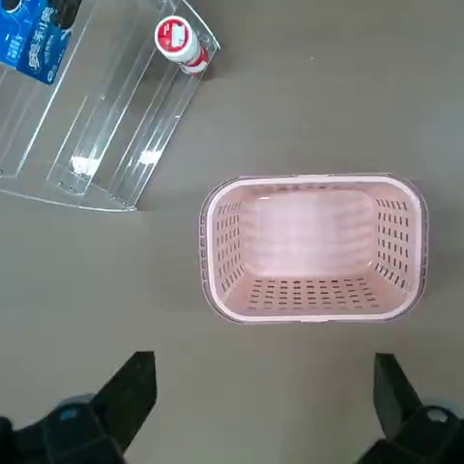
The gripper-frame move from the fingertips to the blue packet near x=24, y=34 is twenty-six centimetres left, twenty-three centimetres up and twenty-five centimetres forward.
